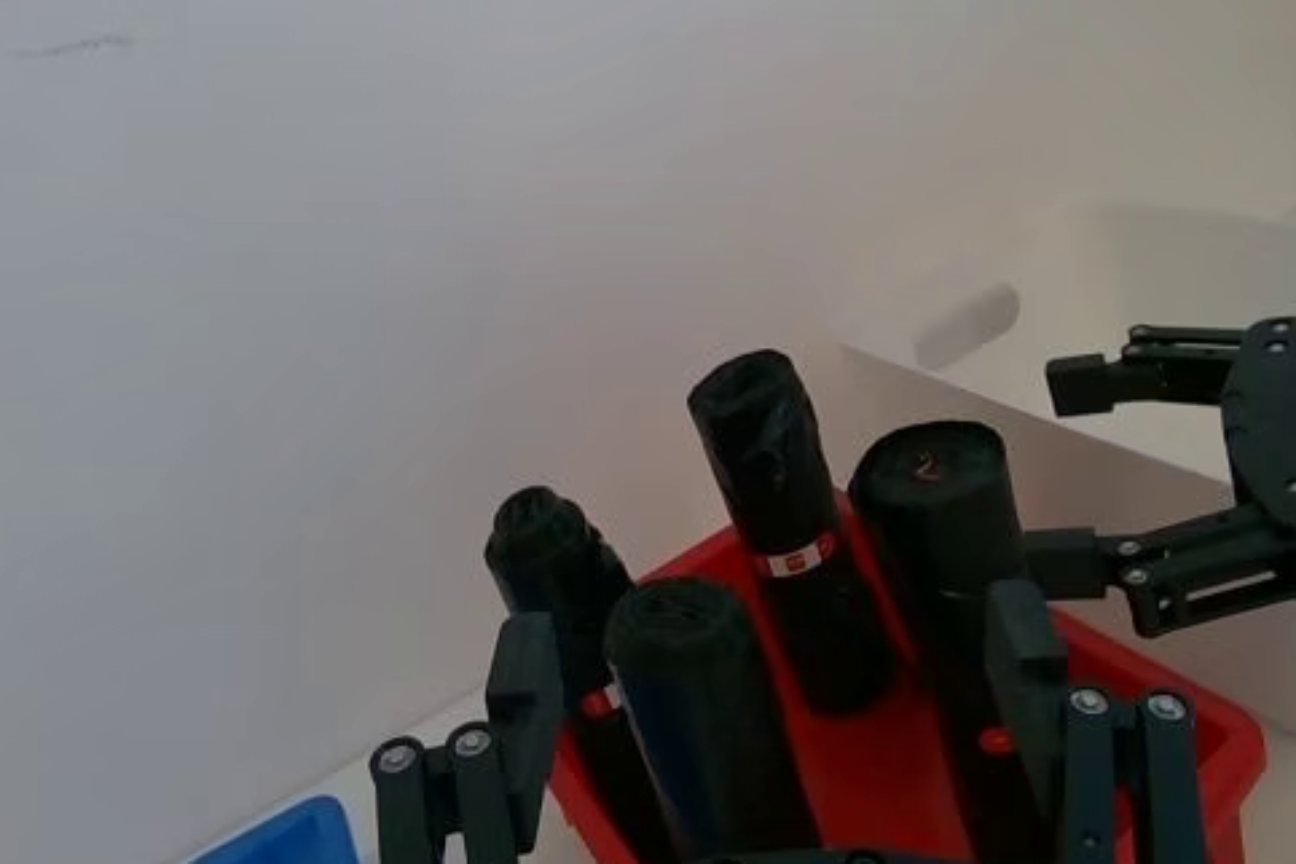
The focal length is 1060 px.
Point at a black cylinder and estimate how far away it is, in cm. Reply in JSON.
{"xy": [752, 409], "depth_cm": 39.1}
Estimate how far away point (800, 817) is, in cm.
29.9
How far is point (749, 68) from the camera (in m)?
0.553
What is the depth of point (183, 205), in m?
0.435
